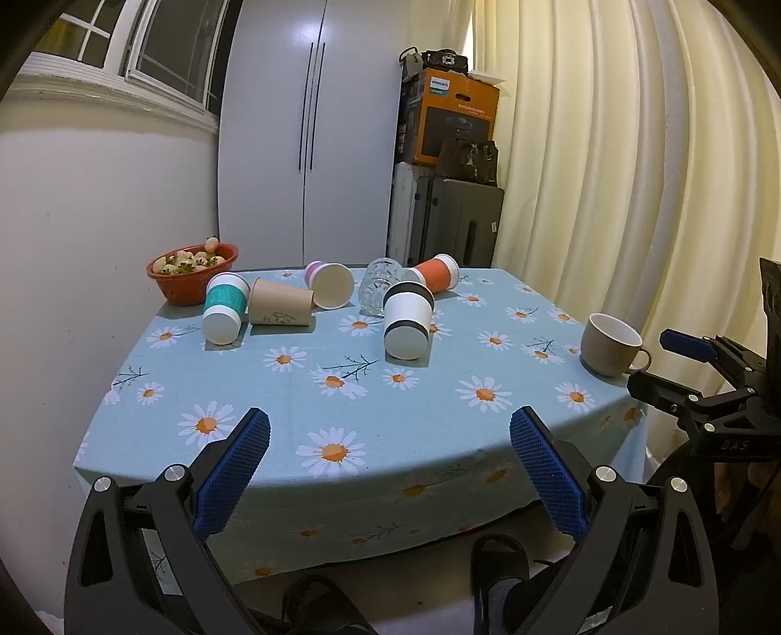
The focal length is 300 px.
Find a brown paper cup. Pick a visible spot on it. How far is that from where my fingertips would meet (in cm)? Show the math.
Where the fingertips would meet: at (391, 405), depth: about 13.1 cm
Brown paper cup: at (281, 303), depth: about 39.2 cm
Ahead = object depth - fingertip depth = 39.2 - 13.1 = 26.1 cm
Right of the fingertips: about -15.0 cm
Down from the fingertips: about -6.6 cm
Total distance = sqrt(ahead^2 + right^2 + down^2) = sqrt(26.1^2 + (-15.0)^2 + (-6.6)^2) = 30.8 cm
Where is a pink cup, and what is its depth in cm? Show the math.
Position in the image: (330, 285)
Edges: (305, 283), (354, 288)
Size in pixels = sqrt((354 - 305)^2 + (288 - 283)^2) = 49 px
Real size: about 8.0 cm
Distance from the camera = focal length * real size / size in pixels = 300 * 8.0 / 49 = 49.0 cm
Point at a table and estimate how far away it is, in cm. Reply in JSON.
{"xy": [293, 440], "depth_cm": 25.2}
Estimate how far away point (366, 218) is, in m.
1.68
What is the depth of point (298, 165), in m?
1.41
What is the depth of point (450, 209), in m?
1.27
